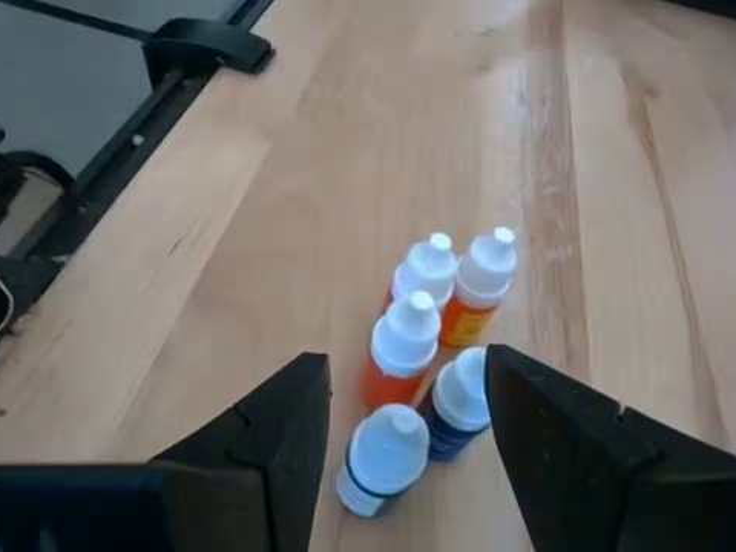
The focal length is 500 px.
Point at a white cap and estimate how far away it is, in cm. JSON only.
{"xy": [459, 399], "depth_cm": 12.2}
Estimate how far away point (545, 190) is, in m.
0.229
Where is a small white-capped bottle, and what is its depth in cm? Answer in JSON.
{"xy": [384, 462], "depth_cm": 10.9}
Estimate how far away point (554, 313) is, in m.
0.187
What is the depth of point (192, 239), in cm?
18.2
